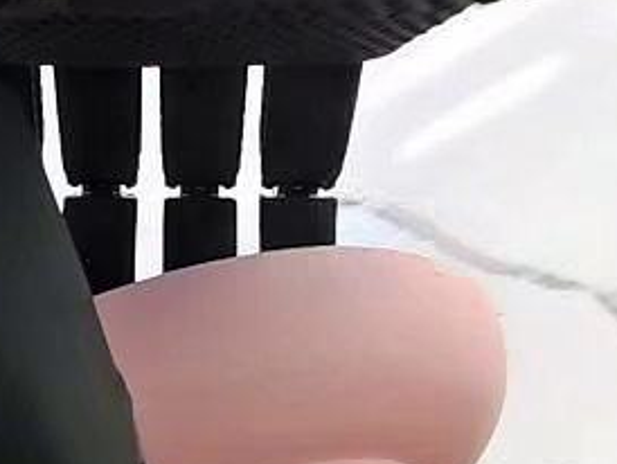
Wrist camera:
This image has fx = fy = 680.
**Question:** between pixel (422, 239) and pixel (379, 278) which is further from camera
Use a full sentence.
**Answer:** In this photo, of pixel (422, 239) and pixel (379, 278), the more distant one is pixel (422, 239).

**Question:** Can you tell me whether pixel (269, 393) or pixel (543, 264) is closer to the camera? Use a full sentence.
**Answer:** Looking at pixel (269, 393) and pixel (543, 264), what sits nearer the lens is pixel (269, 393).

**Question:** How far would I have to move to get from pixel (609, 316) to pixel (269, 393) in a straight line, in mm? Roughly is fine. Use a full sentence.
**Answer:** The Euclidean distance from pixel (609, 316) to pixel (269, 393) measures 418 mm.

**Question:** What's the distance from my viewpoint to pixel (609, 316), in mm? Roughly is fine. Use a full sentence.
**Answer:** Seen from the camera, pixel (609, 316) lies at a depth of 485 mm.

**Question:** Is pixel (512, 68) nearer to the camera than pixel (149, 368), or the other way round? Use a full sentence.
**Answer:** Depth-wise, of pixel (149, 368) and pixel (512, 68), the nearer is pixel (149, 368).

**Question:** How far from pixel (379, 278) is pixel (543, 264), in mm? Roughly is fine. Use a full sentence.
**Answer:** The Euclidean distance from pixel (543, 264) to pixel (379, 278) measures 402 mm.

